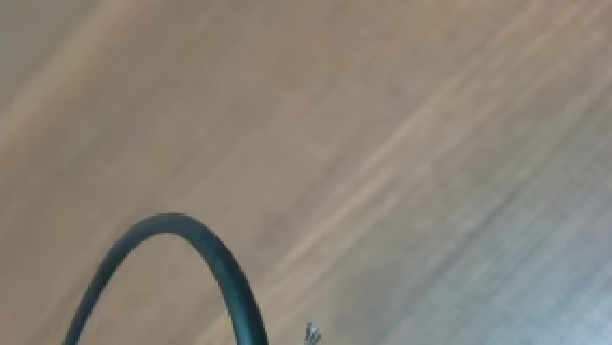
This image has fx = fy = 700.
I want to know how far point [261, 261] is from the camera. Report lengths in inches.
About 15.0 in.

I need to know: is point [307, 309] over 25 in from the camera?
No.

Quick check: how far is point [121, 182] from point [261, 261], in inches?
About 6.1 in.

